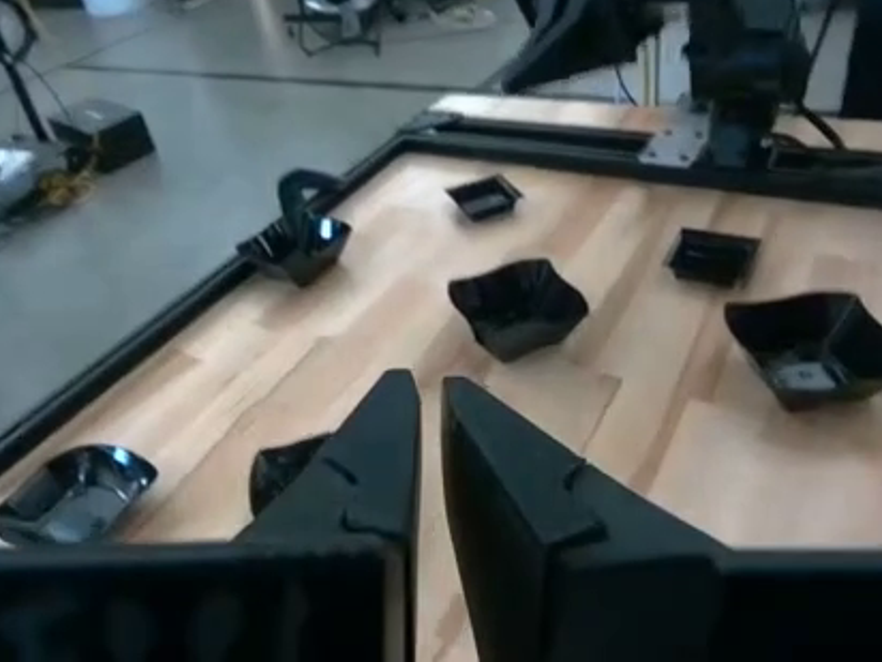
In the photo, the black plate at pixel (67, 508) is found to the left of the gripper.
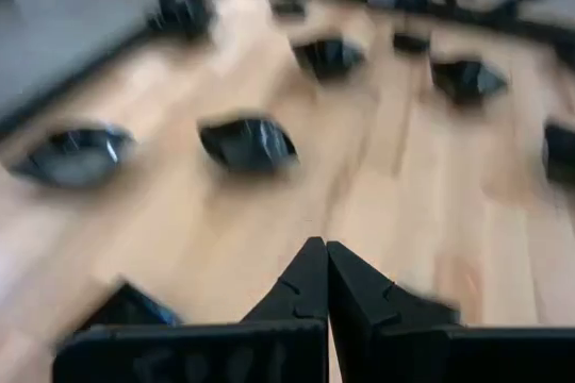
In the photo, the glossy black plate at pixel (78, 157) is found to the left of the gripper.
